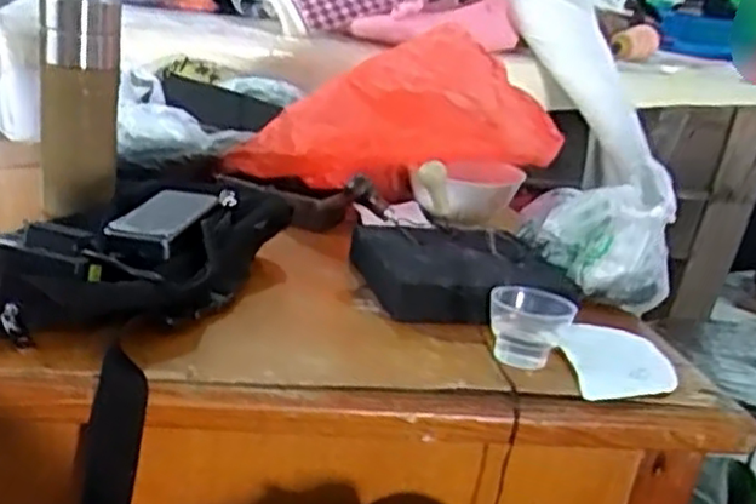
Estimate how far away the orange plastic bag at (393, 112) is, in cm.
81.9
